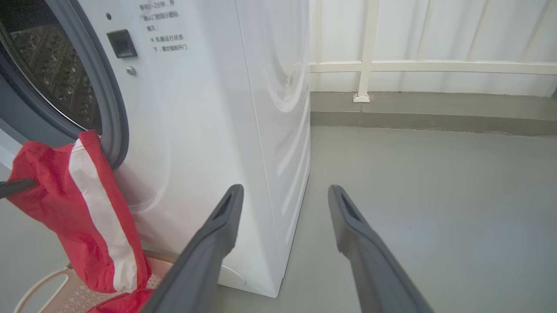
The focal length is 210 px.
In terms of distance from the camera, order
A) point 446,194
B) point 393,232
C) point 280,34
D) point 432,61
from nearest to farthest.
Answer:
point 280,34 < point 393,232 < point 446,194 < point 432,61

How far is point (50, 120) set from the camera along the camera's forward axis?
1.201 ft

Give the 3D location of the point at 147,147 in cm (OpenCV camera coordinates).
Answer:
(-15.7, -0.9, 25.1)

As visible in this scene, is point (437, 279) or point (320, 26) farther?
point (320, 26)

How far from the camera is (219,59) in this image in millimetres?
155

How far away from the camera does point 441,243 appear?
18.30 inches

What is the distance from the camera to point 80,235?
0.946 ft

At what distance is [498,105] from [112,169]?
1.269 metres

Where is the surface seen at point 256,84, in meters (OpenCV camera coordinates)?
(-0.023, -0.073, 0.219)

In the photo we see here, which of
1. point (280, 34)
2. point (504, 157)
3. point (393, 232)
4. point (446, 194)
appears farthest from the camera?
point (504, 157)

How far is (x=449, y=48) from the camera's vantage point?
0.811 meters

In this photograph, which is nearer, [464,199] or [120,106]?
[120,106]

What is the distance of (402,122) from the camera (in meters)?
0.856

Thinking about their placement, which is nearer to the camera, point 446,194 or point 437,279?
point 437,279

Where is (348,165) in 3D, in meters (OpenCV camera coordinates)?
(0.238, 0.036, 0.716)

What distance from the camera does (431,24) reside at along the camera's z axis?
0.784 m

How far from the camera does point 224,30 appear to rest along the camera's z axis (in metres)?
0.157

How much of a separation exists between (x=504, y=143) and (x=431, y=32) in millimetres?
489

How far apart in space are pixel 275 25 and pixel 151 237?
37.9 cm

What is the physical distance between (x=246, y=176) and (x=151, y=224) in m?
0.218

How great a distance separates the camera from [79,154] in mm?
259

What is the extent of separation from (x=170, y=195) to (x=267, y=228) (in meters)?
0.134

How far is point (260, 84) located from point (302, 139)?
287 mm
